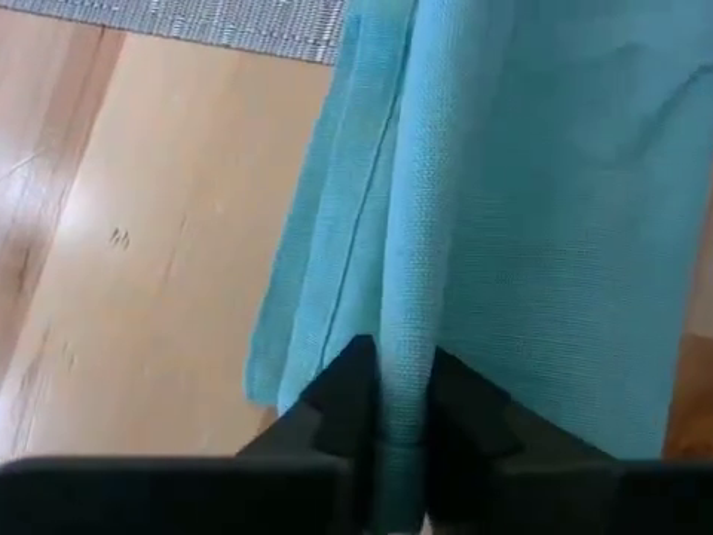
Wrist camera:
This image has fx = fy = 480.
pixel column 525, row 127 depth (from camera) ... 13.9 centimetres
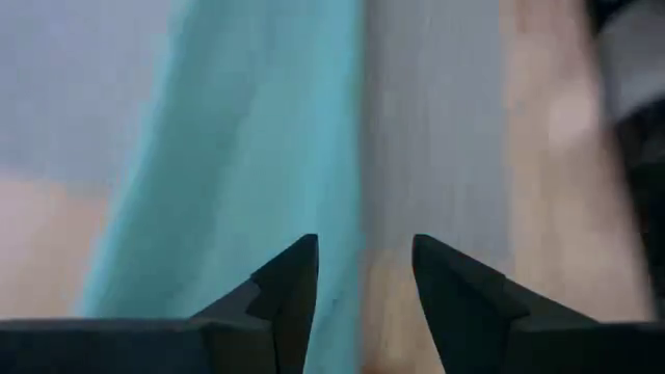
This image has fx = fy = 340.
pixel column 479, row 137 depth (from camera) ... 22.6 centimetres
